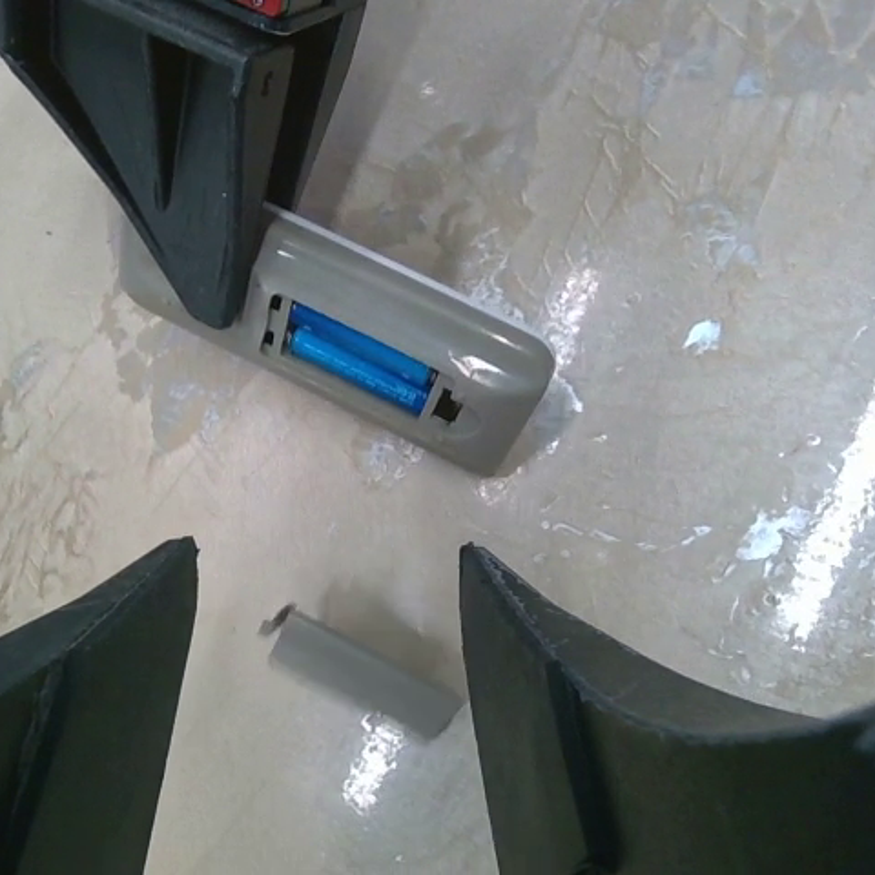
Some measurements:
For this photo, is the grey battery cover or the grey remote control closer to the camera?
The grey remote control
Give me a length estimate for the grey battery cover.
6.9 centimetres
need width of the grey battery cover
1.9 centimetres
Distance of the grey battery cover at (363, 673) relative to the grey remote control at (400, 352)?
10.5 centimetres
